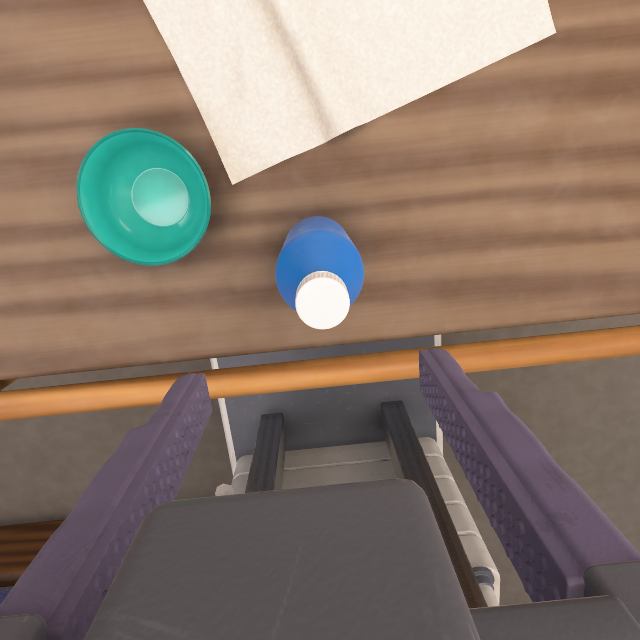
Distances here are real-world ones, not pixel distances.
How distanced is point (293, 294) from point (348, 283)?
4.1cm

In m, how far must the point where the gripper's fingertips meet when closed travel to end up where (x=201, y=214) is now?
0.33

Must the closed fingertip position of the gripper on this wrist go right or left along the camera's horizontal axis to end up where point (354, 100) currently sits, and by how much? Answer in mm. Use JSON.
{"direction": "right", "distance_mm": 36}

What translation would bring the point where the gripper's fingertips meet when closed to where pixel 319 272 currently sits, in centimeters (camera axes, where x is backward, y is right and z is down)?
(-10.9, 0.2, -5.4)

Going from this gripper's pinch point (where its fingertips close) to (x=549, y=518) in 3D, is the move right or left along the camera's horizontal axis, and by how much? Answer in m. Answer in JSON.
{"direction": "right", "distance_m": 0.045}

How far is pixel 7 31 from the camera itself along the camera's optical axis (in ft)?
1.34

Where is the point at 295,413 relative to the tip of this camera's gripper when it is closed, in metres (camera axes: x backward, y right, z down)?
(-0.914, -0.059, 0.210)

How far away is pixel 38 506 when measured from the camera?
1.42 metres

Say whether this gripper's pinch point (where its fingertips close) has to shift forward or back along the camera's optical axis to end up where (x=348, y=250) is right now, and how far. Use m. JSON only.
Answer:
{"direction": "forward", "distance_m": 0.161}

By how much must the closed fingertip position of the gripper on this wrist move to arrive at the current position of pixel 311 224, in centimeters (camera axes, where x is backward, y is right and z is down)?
(-21.5, -0.5, -10.8)

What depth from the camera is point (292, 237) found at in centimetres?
35.0

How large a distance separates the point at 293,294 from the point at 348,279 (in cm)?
4.1

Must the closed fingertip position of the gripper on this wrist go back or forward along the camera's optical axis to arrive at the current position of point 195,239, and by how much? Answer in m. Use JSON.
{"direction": "forward", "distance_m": 0.256}

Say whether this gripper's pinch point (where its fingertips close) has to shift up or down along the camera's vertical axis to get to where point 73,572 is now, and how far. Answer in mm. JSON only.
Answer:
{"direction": "down", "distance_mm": 23}

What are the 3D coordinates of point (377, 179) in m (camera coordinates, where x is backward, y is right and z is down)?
(-0.455, 0.060, -0.148)

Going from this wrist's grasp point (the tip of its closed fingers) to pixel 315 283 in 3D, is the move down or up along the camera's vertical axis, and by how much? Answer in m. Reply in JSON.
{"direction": "up", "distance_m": 0.046}

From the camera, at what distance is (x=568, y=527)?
7.8 cm

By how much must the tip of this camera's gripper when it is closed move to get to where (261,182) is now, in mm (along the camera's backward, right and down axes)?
(-287, -59, -168)

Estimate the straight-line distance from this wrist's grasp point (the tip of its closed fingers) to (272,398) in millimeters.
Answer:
923

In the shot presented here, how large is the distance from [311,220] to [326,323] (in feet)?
0.58
